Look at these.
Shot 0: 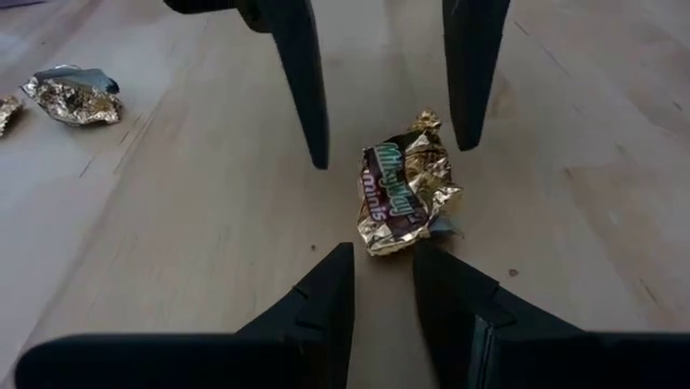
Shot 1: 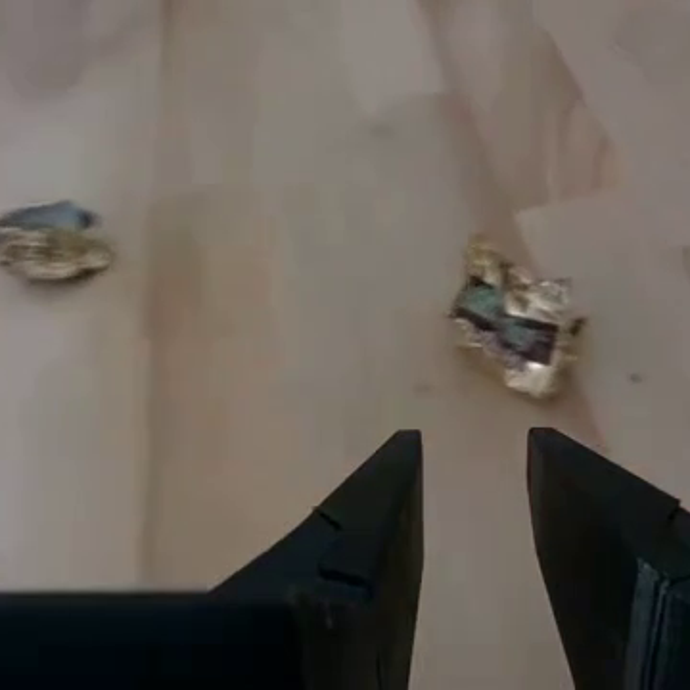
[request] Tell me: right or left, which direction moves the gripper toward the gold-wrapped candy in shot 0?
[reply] left
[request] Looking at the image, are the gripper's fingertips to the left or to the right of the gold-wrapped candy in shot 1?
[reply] left
